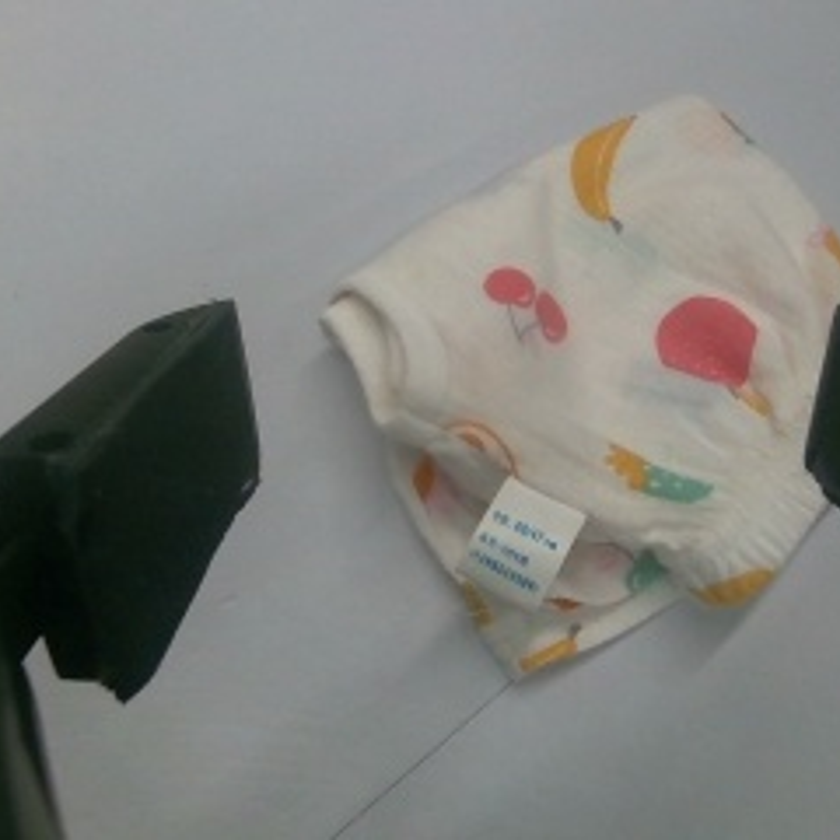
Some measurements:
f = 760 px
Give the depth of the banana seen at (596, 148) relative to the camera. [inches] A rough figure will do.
9 in

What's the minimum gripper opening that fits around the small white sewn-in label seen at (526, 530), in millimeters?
20 mm

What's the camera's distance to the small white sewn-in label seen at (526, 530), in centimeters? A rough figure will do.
17 cm

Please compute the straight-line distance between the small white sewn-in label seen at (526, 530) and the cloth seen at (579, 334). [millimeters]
75 mm

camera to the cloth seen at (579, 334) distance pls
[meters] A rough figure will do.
0.22 m

